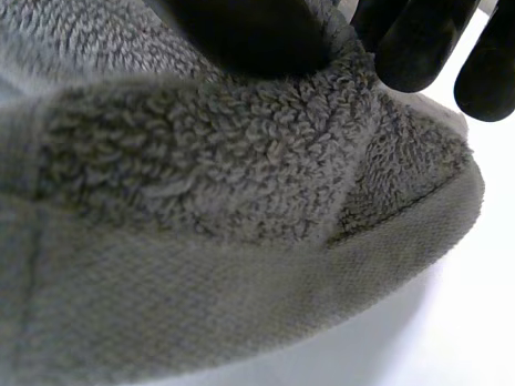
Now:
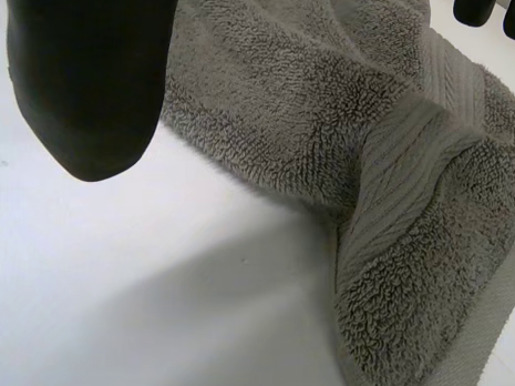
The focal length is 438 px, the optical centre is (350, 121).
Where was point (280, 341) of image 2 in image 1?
out of view
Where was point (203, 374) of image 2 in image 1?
out of view
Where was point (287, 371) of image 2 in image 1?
out of view
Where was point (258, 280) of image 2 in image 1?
out of view
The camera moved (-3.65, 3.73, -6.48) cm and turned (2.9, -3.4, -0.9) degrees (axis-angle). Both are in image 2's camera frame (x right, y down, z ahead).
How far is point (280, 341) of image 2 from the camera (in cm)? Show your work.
Same point in image 1: out of view, so can't triangulate
Depth by eye ~ 15.7 cm
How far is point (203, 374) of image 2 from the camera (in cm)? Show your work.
Same point in image 1: out of view, so can't triangulate
Depth by eye ~ 14.0 cm
